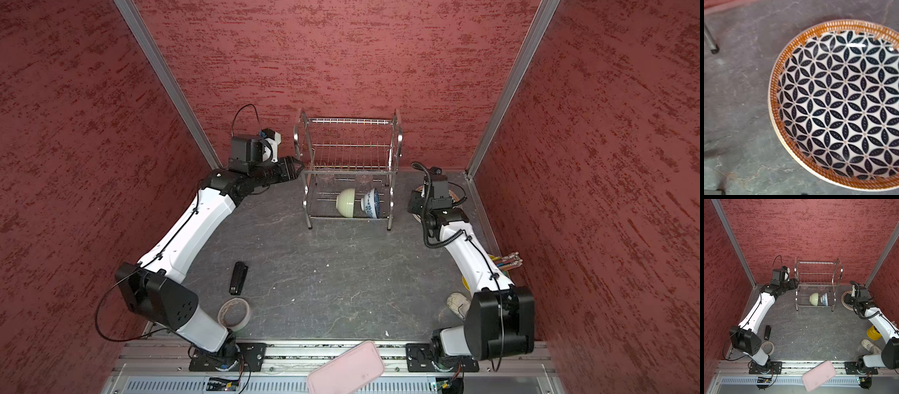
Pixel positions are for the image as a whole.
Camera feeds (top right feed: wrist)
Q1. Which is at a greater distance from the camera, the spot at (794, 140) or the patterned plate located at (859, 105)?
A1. That would be the patterned plate located at (859, 105).

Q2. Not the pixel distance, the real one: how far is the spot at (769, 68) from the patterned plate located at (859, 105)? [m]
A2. ~0.143 m

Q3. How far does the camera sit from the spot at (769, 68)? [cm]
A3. Approximately 34.2 cm.

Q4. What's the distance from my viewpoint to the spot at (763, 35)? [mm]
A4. The depth is 365 mm.

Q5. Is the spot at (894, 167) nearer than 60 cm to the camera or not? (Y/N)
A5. Y

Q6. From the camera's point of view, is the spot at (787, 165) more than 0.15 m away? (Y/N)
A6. Y

